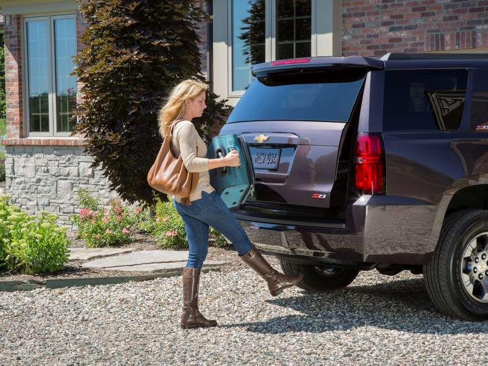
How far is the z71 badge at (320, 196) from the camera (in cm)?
491.8
